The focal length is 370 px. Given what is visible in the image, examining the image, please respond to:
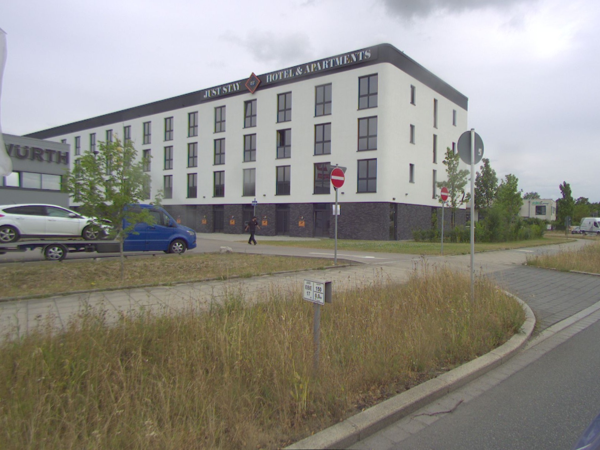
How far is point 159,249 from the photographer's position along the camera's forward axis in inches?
662

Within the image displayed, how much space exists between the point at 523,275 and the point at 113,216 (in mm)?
11905

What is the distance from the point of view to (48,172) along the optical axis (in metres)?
26.9

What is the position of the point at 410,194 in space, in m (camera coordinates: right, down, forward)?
(9.14, -2.42, 30.34)

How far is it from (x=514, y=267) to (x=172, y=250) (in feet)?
45.1

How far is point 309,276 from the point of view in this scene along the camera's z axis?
8668 mm

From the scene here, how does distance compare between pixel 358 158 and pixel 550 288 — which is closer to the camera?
pixel 550 288

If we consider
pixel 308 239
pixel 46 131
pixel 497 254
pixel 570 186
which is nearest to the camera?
pixel 497 254

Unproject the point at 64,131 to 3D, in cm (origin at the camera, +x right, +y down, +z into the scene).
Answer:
(-3460, -1332, 5634)

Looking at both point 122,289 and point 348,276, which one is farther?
point 348,276

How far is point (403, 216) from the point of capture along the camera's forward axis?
2955 cm

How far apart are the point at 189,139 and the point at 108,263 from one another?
28.4 m

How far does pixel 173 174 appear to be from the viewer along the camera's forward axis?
42.0 metres

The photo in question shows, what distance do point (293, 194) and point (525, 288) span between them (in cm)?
2565

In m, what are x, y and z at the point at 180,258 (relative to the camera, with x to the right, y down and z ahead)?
(-4.74, 1.30, 15.13)

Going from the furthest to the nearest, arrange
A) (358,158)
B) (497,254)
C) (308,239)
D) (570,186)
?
1. (570,186)
2. (358,158)
3. (308,239)
4. (497,254)

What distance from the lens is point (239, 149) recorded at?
36.3 m

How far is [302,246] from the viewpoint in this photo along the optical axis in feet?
69.1

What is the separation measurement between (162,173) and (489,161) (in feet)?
111

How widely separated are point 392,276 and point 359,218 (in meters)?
21.3

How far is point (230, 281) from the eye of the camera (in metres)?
8.02

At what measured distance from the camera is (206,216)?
38924 millimetres
